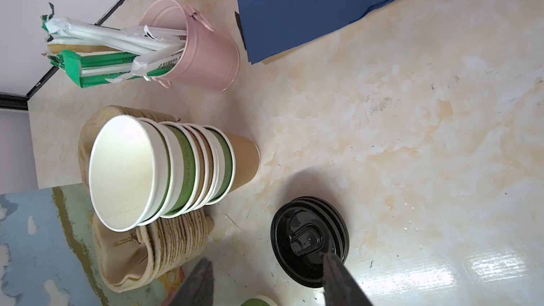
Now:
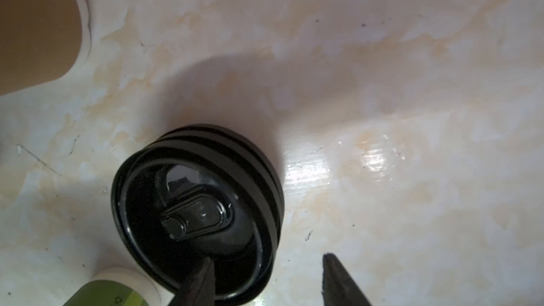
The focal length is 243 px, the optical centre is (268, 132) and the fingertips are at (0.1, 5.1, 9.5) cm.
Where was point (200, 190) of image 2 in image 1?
[307, 226]
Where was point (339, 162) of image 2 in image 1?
[378, 215]
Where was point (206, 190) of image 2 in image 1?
[310, 225]
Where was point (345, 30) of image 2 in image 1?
[365, 149]
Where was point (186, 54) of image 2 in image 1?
[297, 167]
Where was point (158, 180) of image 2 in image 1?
[288, 222]
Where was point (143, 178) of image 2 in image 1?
[283, 221]
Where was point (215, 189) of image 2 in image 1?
[314, 225]
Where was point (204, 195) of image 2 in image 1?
[310, 228]
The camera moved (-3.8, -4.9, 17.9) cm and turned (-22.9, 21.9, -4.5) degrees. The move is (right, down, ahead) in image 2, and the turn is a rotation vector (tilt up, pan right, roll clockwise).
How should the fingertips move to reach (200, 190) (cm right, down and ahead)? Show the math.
Same point in image 1: (307, 226)
Lens distortion: small, but non-square pixels can throw off triangulation
Depth by eye: about 13.9 cm
Right of the camera: about -3.9 cm
Down from the camera: about 3.1 cm
Offset = (right, down, depth) - fingertips = (-3.9, 3.1, 13.9) - (0.1, 5.1, 9.5) = (-4.0, -2.0, 4.4) cm
Would closing now pinch that exact spot? no
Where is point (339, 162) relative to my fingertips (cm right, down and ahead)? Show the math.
Same point in image 1: (378, 215)
Lens distortion: small
Without the rotation = (378, 215) rotated by (22.9, -21.9, 4.5) degrees = (272, 115)
Shift in x = 272 - 339 = -67 px
Pixels from centre = 272 - 268 = 4 px
Depth = (focal length * move right - pixels from centre * move ahead) / shift = (243 * (-3.8) - 4 * 17.9) / (-67) = (-923.4 - 71.6) / (-67) = -995 / (-67) = 14.9 cm
Right of the camera = (x - centre x) * depth / focal length = (339 - 268) * 14.9 / 243 = 4.4 cm
Down from the camera = (y - centre y) * depth / focal length = (162 - 132) * 14.9 / 243 = 1.8 cm
Offset = (right, down, depth) - fingertips = (4.4, 1.8, 14.9) - (0.1, 5.1, 9.5) = (4.3, -3.3, 5.4) cm
Would closing now pinch that exact spot? no
